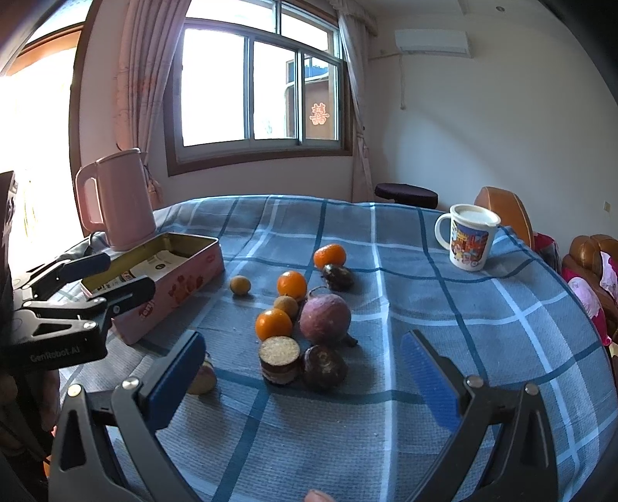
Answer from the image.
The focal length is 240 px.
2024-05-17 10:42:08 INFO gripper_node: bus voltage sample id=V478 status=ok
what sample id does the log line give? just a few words sample id V478
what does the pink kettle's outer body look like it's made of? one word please plastic
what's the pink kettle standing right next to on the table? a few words an open pink box
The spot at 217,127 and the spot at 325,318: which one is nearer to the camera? The spot at 325,318.
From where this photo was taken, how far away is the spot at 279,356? Around 0.175m.
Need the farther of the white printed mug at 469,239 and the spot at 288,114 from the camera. The spot at 288,114.
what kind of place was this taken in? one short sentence it's a room inside a home, with a window and curtains.
